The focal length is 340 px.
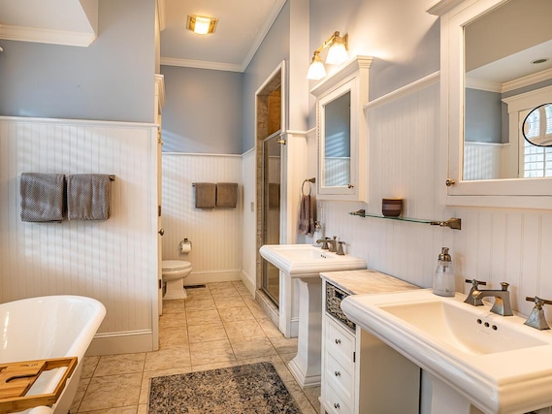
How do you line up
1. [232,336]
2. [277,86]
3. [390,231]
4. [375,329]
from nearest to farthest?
[375,329] → [390,231] → [232,336] → [277,86]

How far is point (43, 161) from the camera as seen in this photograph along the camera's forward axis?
2.57 metres

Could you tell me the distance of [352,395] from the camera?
1645 mm

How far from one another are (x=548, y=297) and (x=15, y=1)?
3204mm

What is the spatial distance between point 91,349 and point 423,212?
266 centimetres

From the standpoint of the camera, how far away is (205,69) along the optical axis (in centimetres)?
470

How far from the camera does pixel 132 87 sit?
2750mm

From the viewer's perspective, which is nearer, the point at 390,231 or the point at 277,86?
the point at 390,231

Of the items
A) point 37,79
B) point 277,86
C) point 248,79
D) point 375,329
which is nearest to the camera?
point 375,329

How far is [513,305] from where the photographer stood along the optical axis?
126 centimetres

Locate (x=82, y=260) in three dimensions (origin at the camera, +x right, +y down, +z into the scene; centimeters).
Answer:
(-152, 42, 267)

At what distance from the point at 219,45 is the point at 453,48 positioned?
11.0ft

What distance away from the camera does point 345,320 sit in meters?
1.74

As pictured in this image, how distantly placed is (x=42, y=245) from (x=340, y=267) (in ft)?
7.34

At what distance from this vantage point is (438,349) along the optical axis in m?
0.97

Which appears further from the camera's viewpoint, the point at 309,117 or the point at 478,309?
the point at 309,117

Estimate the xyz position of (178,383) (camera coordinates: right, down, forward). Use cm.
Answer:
(-67, 121, 234)

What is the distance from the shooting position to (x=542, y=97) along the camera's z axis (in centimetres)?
111

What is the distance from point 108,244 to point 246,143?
2440mm

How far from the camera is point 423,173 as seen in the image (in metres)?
1.69

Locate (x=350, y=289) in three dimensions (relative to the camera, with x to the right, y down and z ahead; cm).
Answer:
(36, 40, 167)

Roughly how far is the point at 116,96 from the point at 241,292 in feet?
9.03
